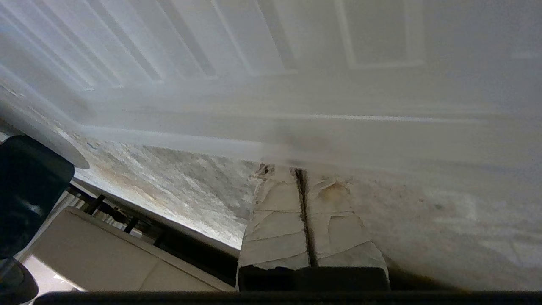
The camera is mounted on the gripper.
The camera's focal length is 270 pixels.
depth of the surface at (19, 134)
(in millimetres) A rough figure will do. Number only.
1036
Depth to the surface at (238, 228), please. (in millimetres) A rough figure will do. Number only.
682
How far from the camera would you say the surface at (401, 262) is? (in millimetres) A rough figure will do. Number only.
380
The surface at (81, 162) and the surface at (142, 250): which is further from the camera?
surface at (142, 250)
